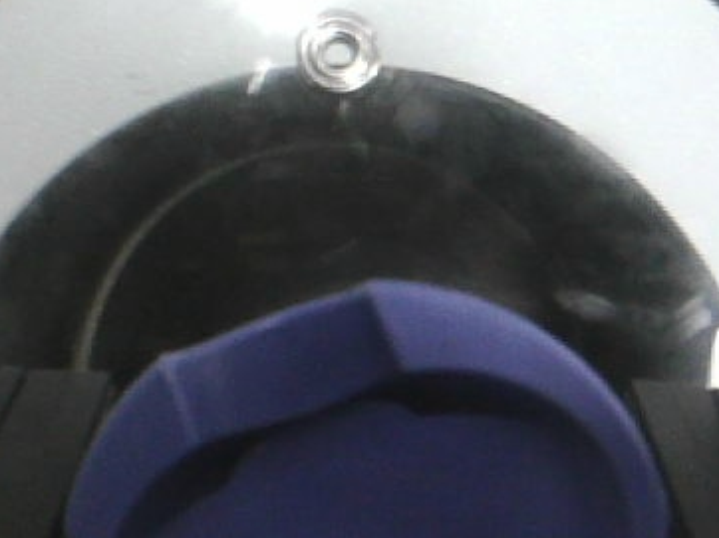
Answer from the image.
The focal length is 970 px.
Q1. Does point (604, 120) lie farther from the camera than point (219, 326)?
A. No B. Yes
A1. B

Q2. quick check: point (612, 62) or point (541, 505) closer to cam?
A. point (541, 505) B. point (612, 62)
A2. A

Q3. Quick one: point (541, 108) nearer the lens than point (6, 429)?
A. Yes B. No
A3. B

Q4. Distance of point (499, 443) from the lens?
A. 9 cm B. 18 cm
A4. A

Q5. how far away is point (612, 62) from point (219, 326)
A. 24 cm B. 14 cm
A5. B

